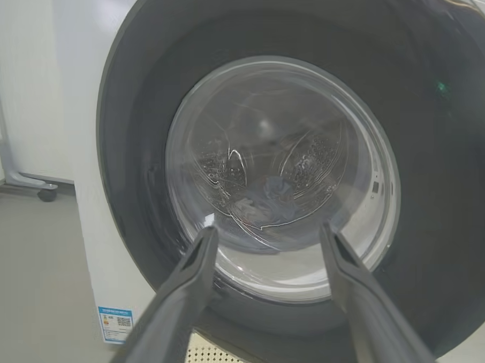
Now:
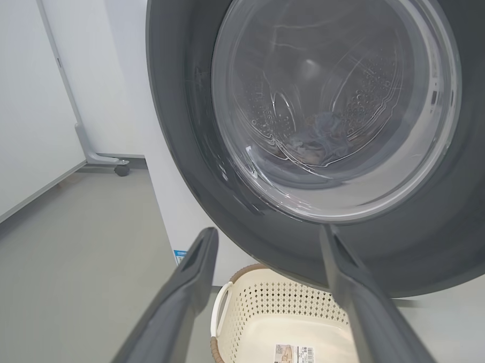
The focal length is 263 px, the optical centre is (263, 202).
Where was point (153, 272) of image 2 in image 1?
[69, 327]
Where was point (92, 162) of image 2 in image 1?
[12, 182]
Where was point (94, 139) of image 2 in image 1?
[19, 156]
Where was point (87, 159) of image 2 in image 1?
[6, 178]
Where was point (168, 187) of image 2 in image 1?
[101, 238]
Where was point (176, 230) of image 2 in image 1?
[105, 282]
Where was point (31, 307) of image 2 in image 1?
out of view
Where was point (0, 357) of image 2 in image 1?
out of view
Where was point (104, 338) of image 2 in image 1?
out of view
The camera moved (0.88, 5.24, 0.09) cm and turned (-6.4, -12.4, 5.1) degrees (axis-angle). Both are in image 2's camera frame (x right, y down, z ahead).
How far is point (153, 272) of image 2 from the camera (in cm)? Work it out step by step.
Same point in image 1: (69, 327)
Lens distortion: too large to triangulate
Estimated depth ≈ 58.9 cm
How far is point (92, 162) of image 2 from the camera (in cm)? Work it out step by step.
Same point in image 1: (12, 182)
Lens distortion: too large to triangulate
Estimated depth ≈ 103.5 cm
